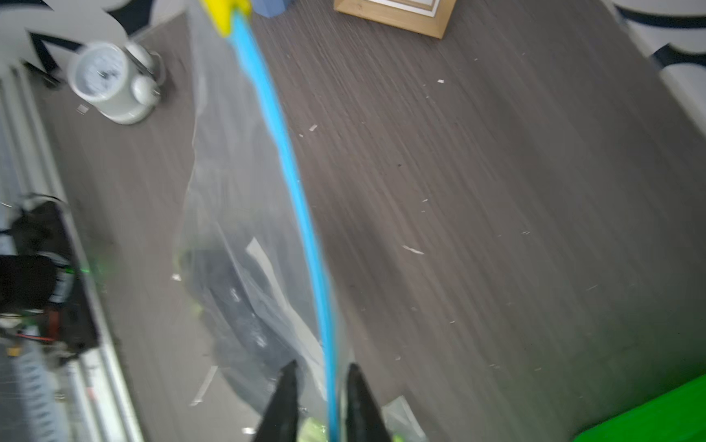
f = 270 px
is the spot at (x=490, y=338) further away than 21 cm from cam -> Yes
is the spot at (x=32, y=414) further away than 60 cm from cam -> No
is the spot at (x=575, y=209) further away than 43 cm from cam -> No
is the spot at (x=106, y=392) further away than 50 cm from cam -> No
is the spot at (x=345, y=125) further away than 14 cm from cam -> Yes
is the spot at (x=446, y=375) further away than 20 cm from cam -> Yes
